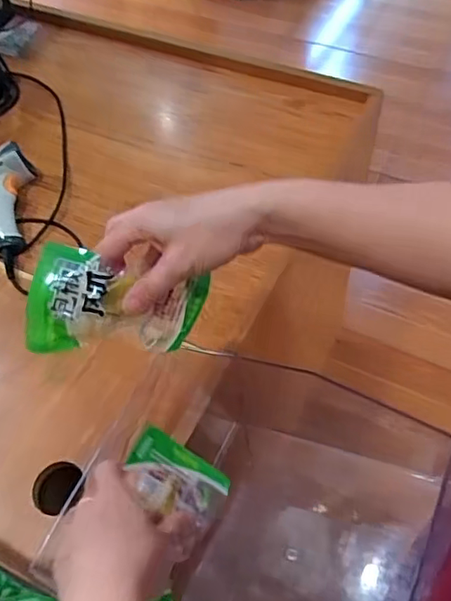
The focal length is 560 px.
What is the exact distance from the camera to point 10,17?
3.395 feet

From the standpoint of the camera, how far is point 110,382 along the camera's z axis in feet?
2.043

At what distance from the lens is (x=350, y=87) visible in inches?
33.19

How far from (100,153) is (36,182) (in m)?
0.103

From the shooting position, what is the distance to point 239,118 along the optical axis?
84.7 centimetres

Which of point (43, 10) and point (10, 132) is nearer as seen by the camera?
point (10, 132)

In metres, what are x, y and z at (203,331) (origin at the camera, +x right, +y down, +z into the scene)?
(-0.025, 0.036, 0.638)

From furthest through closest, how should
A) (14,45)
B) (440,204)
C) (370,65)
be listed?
(370,65) > (14,45) > (440,204)

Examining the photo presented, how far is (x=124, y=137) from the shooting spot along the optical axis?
2.785ft

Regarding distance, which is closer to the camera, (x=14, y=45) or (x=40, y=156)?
(x=40, y=156)

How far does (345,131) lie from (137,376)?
474 mm

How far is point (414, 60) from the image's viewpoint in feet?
6.971

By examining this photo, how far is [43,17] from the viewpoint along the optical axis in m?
1.035

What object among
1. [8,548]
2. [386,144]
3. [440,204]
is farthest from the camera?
[386,144]

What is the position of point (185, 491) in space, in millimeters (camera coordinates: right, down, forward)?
(-32, 151, 445)

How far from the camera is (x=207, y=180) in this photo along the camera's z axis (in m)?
0.792

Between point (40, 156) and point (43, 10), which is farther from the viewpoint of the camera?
point (43, 10)

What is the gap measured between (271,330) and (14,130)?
0.804m

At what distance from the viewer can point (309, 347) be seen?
4.808ft

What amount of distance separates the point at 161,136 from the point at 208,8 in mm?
1987

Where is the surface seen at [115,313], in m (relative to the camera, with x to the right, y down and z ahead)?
(-0.078, 0.009, 0.396)

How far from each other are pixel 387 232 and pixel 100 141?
61.1 cm

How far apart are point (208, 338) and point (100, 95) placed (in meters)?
0.513
